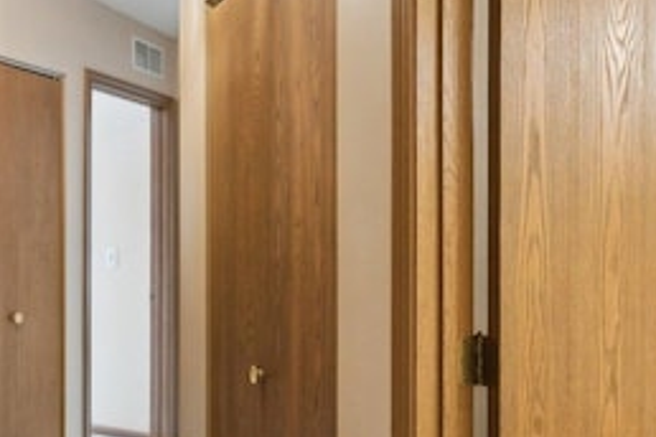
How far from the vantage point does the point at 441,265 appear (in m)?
1.46

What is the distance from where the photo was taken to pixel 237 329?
2.37 m

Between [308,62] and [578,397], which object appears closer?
[578,397]

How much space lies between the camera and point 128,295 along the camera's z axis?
5.14m

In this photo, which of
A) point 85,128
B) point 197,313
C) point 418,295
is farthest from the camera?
point 85,128

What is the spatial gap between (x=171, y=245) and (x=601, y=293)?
141 inches

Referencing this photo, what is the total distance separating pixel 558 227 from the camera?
1484 millimetres

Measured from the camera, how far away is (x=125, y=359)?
5.16 m

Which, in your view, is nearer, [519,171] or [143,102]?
[519,171]

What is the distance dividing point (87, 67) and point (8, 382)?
1644 millimetres

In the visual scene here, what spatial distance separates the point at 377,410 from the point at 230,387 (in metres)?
0.99

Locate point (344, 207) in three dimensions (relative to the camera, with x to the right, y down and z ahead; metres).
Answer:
(0.03, -0.02, 1.74)

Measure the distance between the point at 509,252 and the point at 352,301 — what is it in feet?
1.27

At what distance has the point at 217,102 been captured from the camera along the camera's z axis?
2.54 metres

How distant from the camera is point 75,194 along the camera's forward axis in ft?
12.7

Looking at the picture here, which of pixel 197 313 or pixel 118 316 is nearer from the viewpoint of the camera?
pixel 197 313

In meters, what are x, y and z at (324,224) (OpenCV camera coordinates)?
(-0.02, 0.02, 1.84)

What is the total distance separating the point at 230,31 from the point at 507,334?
55.8 inches

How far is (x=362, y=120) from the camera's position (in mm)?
1658

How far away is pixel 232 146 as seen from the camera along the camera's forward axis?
2415 mm

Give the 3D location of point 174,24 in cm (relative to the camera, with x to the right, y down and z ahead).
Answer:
(-92, -114, 449)

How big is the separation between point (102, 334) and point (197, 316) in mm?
2761

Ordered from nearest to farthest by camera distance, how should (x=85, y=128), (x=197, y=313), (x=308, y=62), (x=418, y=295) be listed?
1. (x=418, y=295)
2. (x=308, y=62)
3. (x=197, y=313)
4. (x=85, y=128)
